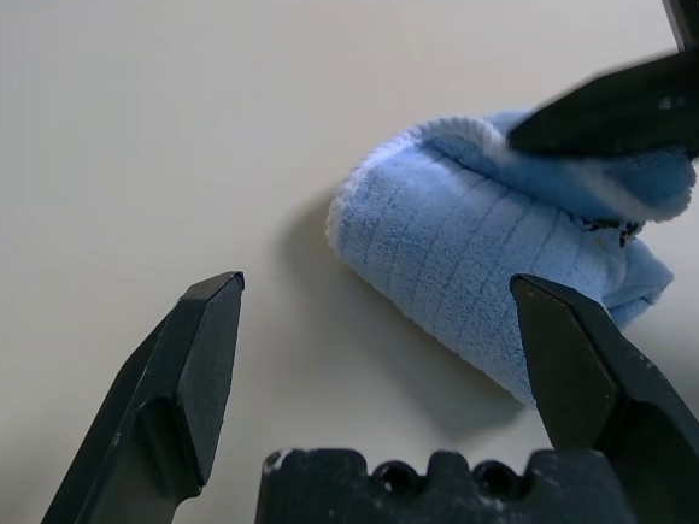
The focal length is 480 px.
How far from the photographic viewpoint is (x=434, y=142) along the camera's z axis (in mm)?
226

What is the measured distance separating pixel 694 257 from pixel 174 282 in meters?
0.296

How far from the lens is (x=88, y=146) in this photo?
0.805 feet

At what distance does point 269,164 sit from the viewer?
261 mm

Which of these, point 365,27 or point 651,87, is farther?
point 365,27

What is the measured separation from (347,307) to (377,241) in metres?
0.036

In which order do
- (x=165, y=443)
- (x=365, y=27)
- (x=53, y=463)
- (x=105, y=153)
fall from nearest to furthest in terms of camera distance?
(x=165, y=443), (x=53, y=463), (x=105, y=153), (x=365, y=27)

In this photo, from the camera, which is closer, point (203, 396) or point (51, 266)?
point (203, 396)

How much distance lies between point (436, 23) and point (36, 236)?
0.310 meters

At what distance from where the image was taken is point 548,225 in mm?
203

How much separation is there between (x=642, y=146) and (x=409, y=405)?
0.464ft

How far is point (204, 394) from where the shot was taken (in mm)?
90

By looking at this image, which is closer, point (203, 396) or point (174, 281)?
point (203, 396)

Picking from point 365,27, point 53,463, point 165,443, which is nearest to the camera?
point 165,443

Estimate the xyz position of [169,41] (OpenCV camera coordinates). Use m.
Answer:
(-0.114, -0.139, 0.300)

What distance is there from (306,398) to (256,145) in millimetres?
144

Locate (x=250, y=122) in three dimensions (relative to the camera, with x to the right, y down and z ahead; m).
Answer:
(-0.057, -0.081, 0.275)

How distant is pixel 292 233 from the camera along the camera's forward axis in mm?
241

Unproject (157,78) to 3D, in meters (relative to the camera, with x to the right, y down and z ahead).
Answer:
(-0.114, -0.108, 0.281)

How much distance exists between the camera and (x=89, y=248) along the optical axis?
215mm

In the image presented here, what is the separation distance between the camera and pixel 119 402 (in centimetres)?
7.4

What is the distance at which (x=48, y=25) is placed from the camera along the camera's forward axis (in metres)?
0.288

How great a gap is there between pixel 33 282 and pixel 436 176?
181mm
